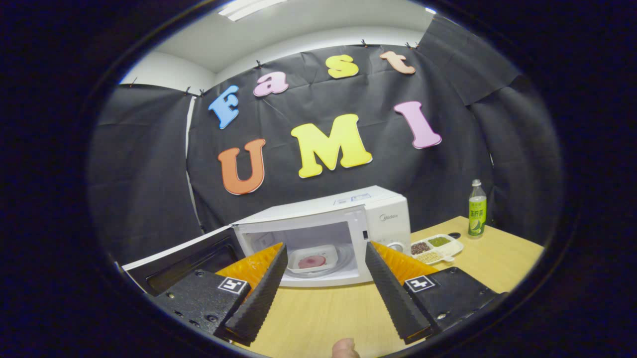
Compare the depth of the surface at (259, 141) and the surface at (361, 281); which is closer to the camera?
the surface at (361, 281)
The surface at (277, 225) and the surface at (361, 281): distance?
27.2 centimeters
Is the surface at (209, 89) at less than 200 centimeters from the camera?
yep
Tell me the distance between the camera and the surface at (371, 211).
28.7 centimeters
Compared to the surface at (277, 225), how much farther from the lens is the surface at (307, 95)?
41.4 centimeters
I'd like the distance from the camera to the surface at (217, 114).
83.0 centimeters
